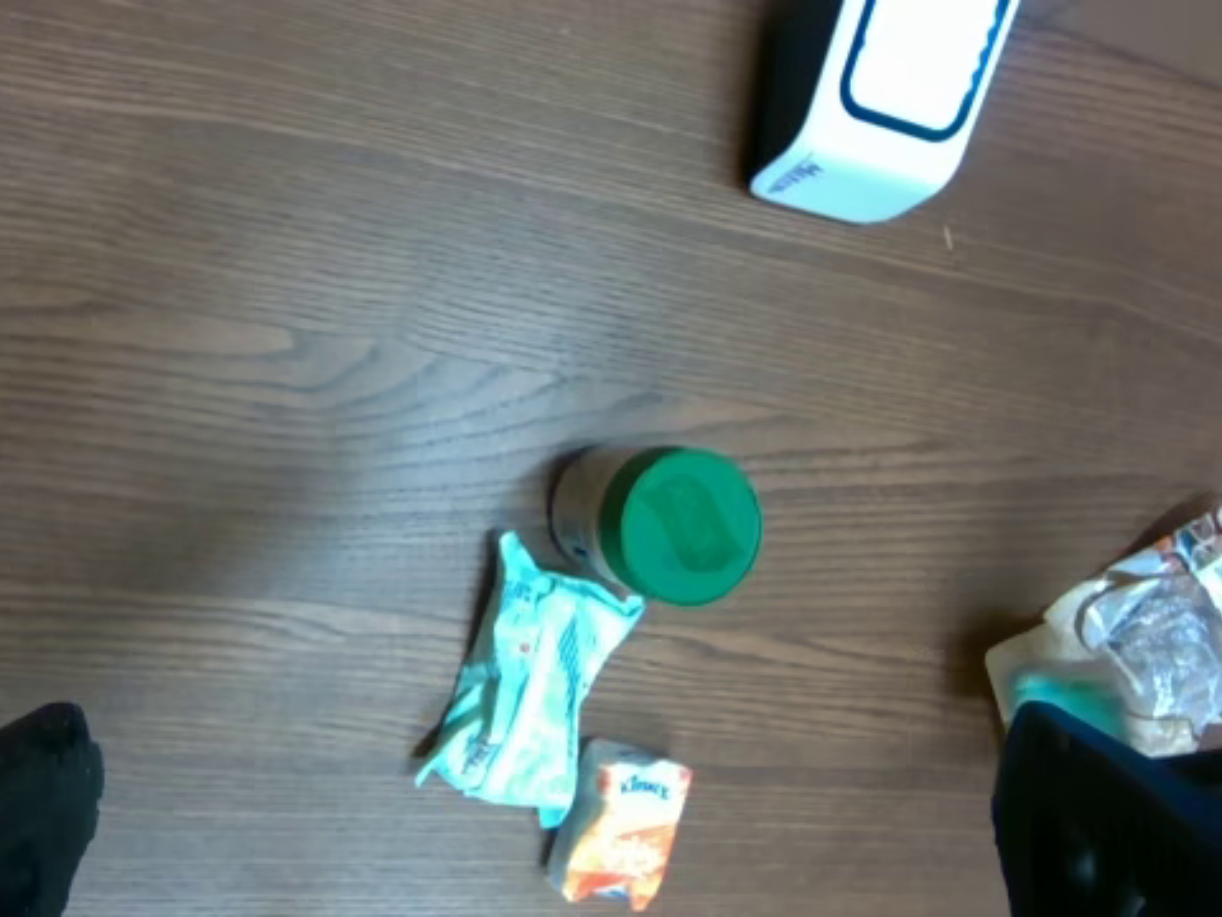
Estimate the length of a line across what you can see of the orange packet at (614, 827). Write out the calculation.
Physical size ~ 5.2 cm
Edges: (572, 814), (671, 846)
Size in pixels = sqrt((671 - 572)**2 + (846 - 814)**2) = 104 px
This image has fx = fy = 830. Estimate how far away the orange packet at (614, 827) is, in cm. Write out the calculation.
Depth = focal length * physical size / size in pixels = 830 * 5.2 / 104 = 41.5 cm
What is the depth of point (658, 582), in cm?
33.6
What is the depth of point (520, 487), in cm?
40.7
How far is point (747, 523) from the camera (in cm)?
34.7
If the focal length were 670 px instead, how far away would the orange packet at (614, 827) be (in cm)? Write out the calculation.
Depth = focal length * physical size / size in pixels = 670 * 5.2 / 104 = 33.5 cm
